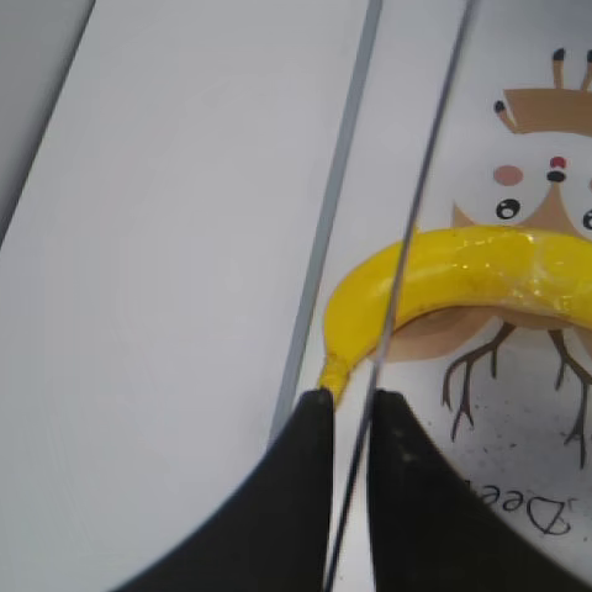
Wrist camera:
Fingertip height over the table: 16 centimeters
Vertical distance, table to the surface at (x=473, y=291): 3 centimeters
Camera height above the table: 29 centimeters
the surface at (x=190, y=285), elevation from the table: 0 centimeters
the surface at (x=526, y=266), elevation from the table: 3 centimeters
